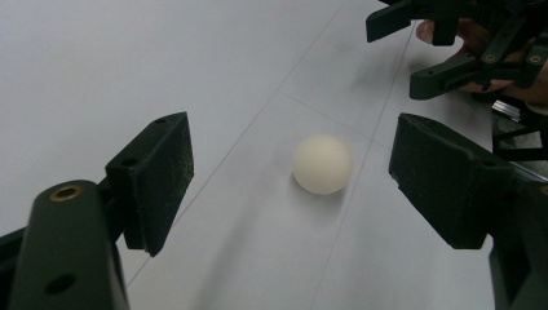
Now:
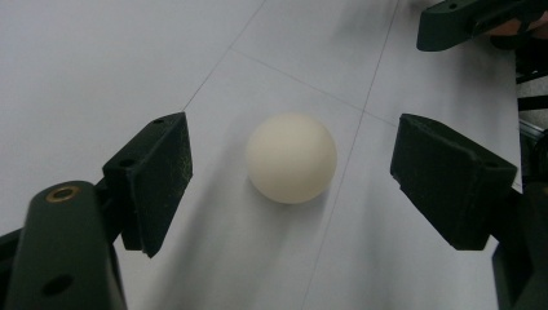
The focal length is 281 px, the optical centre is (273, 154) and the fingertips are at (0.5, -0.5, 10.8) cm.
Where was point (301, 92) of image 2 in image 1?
[327, 124]
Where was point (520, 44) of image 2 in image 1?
[493, 99]
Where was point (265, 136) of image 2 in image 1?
[306, 146]
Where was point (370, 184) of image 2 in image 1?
[375, 191]
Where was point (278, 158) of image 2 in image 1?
[316, 160]
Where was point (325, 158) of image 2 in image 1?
[345, 163]
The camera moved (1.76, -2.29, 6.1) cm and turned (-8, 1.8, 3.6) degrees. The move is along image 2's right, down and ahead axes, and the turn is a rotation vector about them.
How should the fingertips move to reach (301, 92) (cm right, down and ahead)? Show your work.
Same point in image 1: (327, 124)
Lens distortion: small, but the point shifts too little to triangulate reliably
Depth by eye ~ 17.1 cm
Right of the camera = (x - centre x) * depth / focal length = (301 - 273) * 17.1 / 281 = 1.7 cm
Down from the camera = (y - centre y) * depth / focal length = (92 - 154) * 17.1 / 281 = -3.8 cm
Offset = (right, down, depth) - fingertips = (1.7, -3.8, 17.1) - (0.5, -0.5, 10.8) = (1.2, -3.3, 6.3) cm
Between the fingers? no
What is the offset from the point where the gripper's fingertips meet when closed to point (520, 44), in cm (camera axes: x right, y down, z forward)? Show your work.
Same point in image 1: (493, 99)
Lens distortion: small
Without the rotation = (493, 99) rotated by (8, -1.8, -3.6) degrees = (483, 45)
Disparity in x = 483 - 520 = -37 px
Pixels from centre = 483 - 273 = 210 px
Depth = (focal length * move right - pixels from centre * move ahead) / disparity = (281 * 1.76 - 210 * 6.1) / (-37) = (494.56 - 1281) / (-37) = -786.44 / (-37) = 21.3 cm
Right of the camera ~ 18.9 cm
Down from the camera ~ -8.4 cm
Offset = (right, down, depth) - fingertips = (18.9, -8.4, 21.3) - (0.5, -0.5, 10.8) = (18.4, -7.9, 10.5) cm
Between the fingers? no
